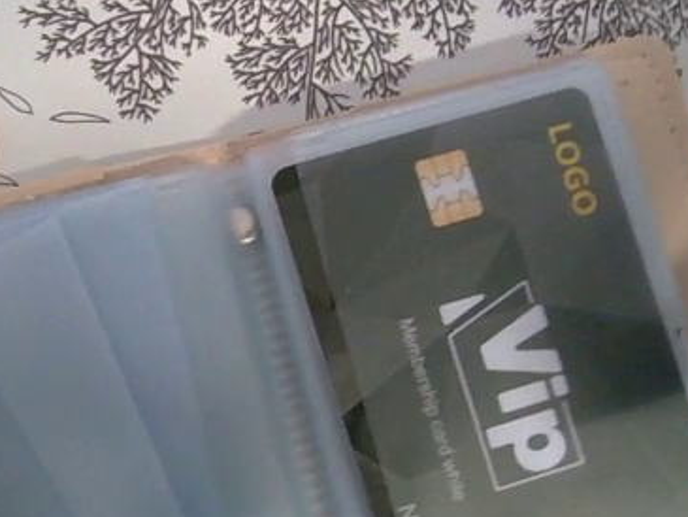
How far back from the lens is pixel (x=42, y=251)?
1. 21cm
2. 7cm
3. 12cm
3
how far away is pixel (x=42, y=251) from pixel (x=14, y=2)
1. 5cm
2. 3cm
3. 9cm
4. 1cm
1
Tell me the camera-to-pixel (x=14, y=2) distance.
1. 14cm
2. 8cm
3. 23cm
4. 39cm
1
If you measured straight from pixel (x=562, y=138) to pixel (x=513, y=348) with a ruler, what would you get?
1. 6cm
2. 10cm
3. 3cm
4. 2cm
3
